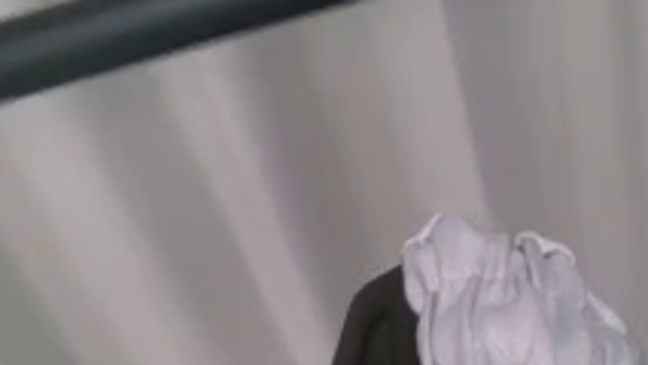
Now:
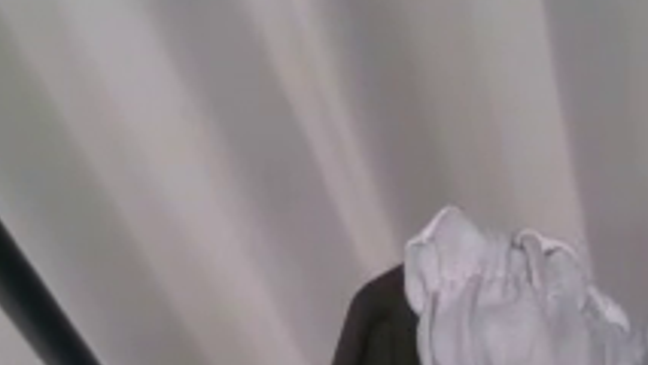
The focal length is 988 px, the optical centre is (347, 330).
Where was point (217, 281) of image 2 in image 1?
out of view
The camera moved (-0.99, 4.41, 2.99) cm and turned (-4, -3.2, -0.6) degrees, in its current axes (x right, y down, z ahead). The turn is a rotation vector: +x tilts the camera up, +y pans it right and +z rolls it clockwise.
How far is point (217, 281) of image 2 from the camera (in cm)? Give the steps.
Same point in image 1: out of view, so can't triangulate
Depth: about 129.1 cm
